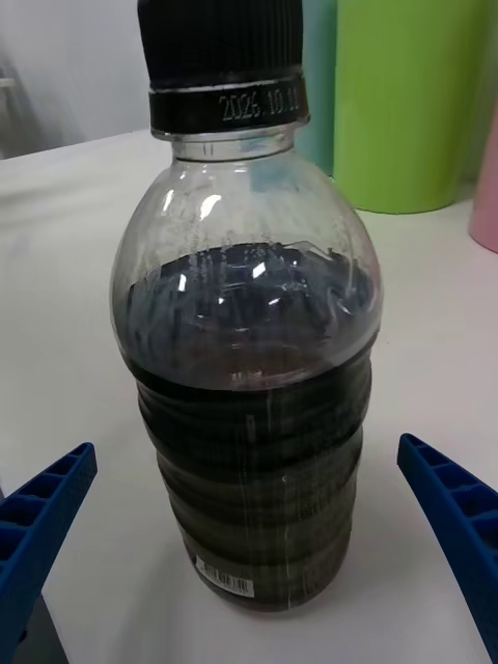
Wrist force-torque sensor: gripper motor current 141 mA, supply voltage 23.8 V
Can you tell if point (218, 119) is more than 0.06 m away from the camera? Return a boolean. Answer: True
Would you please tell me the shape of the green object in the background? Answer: The green object looks cylindrical.
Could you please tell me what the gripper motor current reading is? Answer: The gripper motor current is 141 mA.
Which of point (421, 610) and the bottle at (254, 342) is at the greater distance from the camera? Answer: Point (421, 610)
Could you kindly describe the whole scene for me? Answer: A clear plastic bottle partly filled with dark liquid stands on a white surface, with a blue gripper finger on either side of it. Behind it are a bright green object and a teal one, and part of a pink object shows at the right edge.
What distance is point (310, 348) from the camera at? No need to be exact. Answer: 0.08 m
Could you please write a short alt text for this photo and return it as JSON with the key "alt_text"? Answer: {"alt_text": "A clear plastic bottle of dark liquid with a black cap stands on a white table between two blue gripper fingers."}
